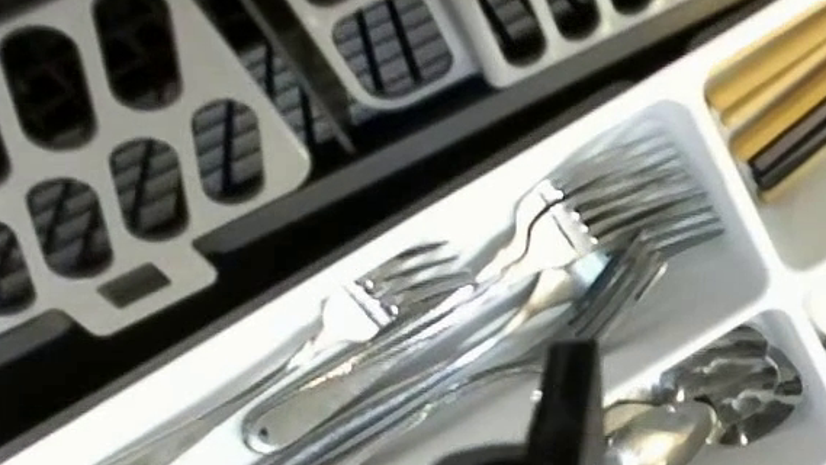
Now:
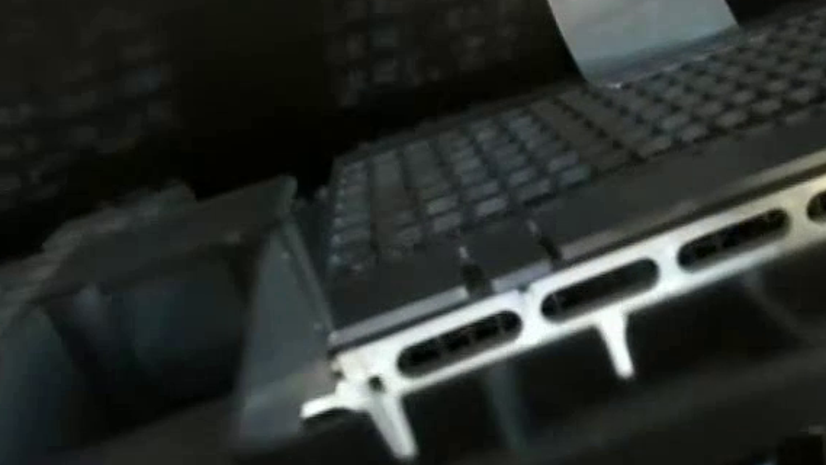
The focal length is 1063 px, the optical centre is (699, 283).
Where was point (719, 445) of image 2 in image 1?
on the gripper
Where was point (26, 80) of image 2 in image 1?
out of view
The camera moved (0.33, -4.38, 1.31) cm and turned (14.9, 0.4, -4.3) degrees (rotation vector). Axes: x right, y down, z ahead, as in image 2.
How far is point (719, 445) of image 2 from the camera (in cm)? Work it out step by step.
In image 1: it moves with the camera, so can't triangulate
Depth by eye ≈ 9.0 cm
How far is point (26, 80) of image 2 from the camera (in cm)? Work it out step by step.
In image 1: out of view, so can't triangulate
Depth by eye ≈ 27.3 cm
